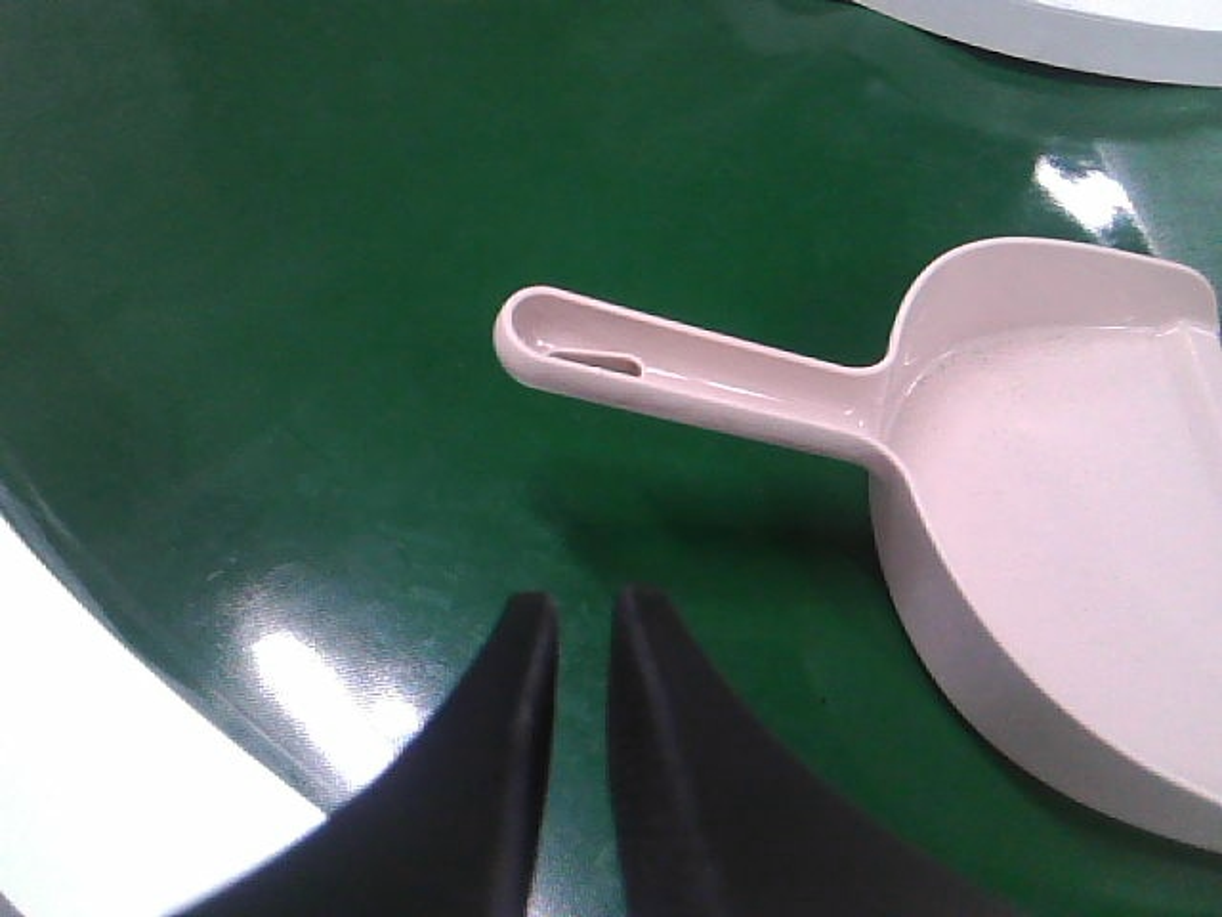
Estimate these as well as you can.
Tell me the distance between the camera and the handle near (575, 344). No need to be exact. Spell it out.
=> Twenty-eight centimetres
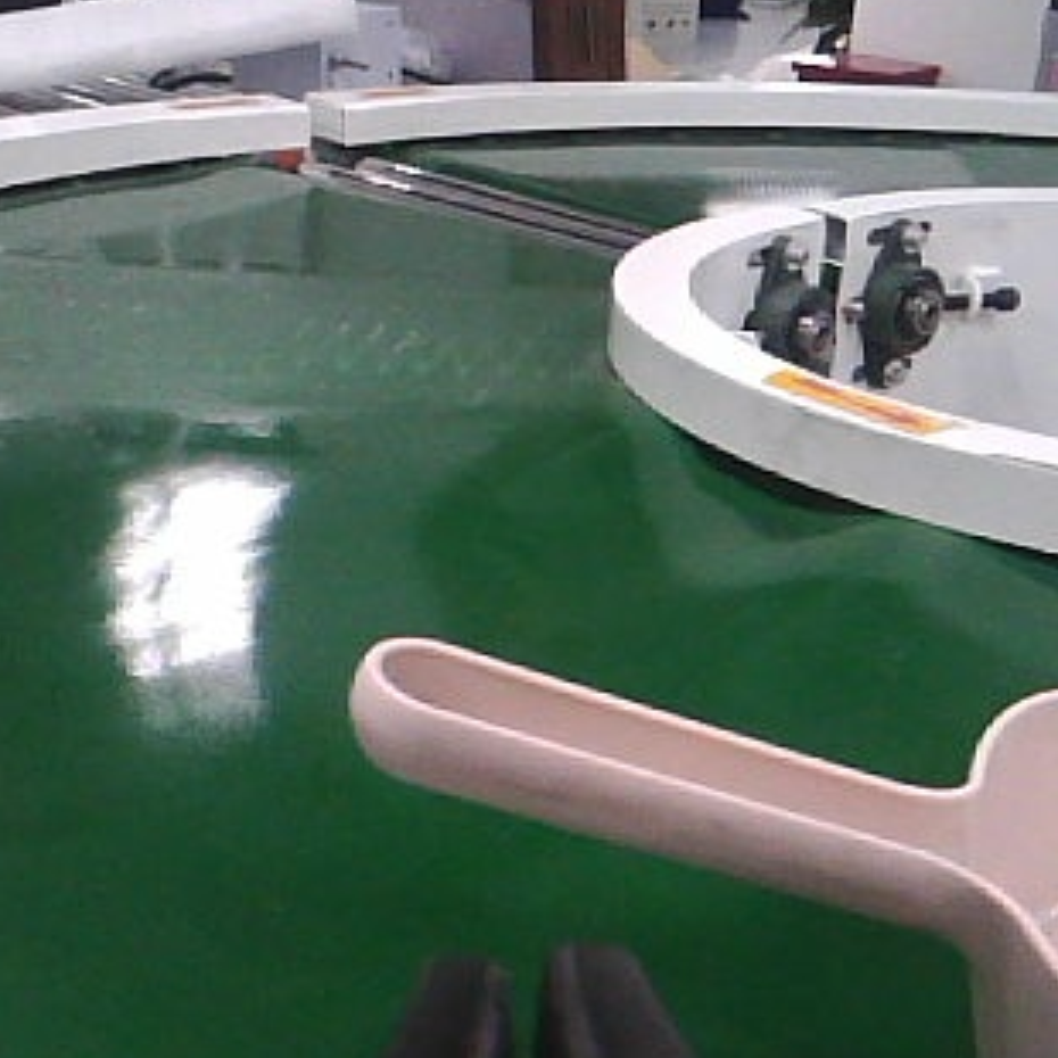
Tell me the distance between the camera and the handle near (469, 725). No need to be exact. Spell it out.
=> Thirty centimetres
